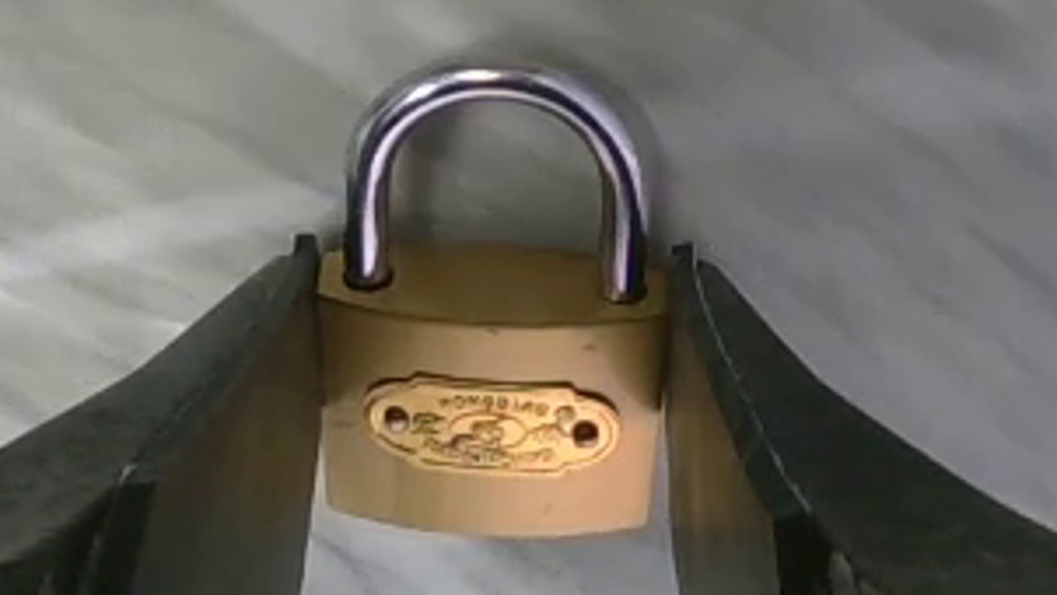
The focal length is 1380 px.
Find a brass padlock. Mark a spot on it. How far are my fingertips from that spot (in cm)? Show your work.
Where the fingertips would meet: pixel (491, 290), depth ≈ 14.9 cm
Brass padlock: pixel (495, 369), depth ≈ 14.1 cm
Ahead = object depth − fingertip depth = 14.1 − 14.9 = -0.8 cm
Right of the fingertips ≈ 0.1 cm
Down from the fingertips ≈ 0.7 cm
Total distance = √(ahead² + right² + down²) = √((-0.8)² + 0.1² + 0.7²) = 1.1 cm
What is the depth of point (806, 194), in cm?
14.5
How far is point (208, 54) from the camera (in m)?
0.142
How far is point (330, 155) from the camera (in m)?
0.147
